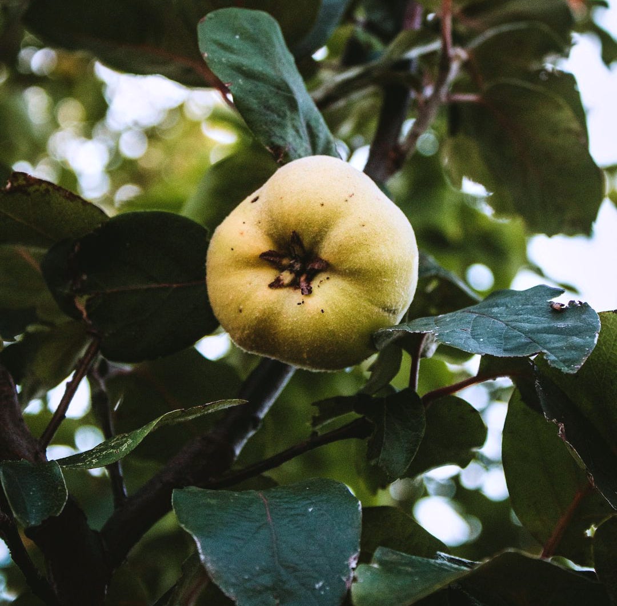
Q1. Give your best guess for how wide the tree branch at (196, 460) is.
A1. 1.7 cm

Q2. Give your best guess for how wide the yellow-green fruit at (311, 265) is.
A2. 7.5 cm

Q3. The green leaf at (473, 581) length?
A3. 8.0 cm

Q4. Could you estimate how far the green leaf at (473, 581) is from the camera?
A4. 36.5 cm

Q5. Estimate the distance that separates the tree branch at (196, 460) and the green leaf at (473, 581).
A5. 12.8 cm

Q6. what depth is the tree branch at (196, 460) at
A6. 43.9 cm

